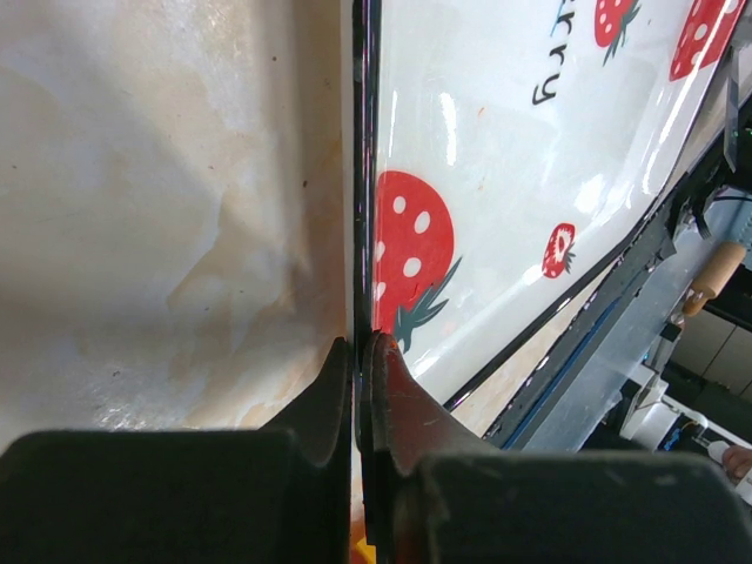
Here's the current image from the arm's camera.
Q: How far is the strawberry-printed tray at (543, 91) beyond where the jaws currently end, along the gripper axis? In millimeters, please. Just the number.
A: 80
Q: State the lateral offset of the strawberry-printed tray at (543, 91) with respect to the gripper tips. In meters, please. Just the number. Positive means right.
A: 0.060
